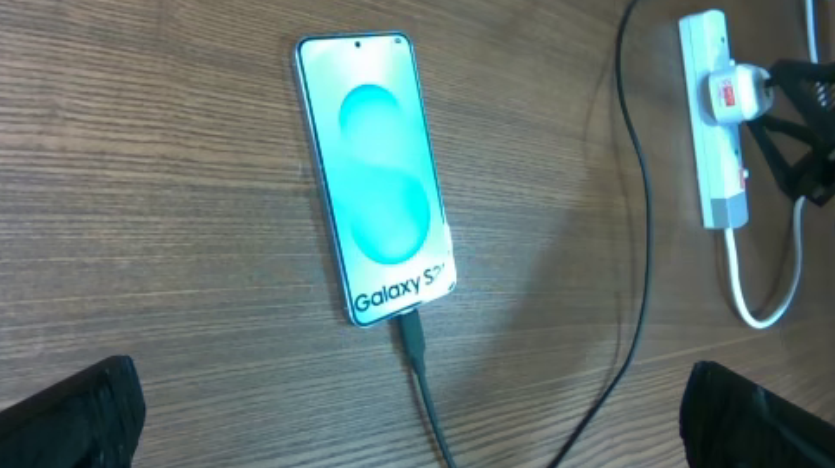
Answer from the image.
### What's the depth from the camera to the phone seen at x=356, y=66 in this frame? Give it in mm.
Roughly 283 millimetres

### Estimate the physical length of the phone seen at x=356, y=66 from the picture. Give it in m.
Roughly 0.145 metres

